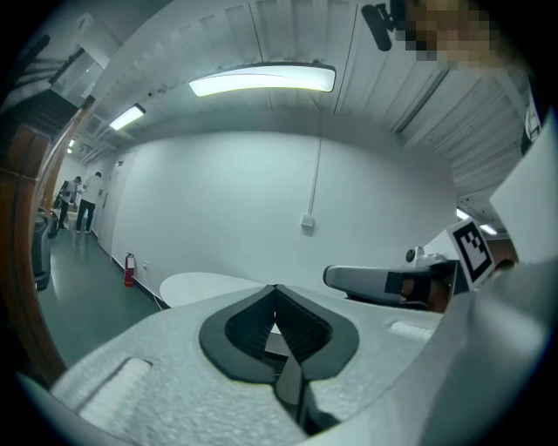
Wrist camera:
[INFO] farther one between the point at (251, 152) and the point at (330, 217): The point at (251, 152).
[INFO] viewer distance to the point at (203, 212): 46.9 in.
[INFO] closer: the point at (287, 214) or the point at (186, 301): The point at (186, 301).
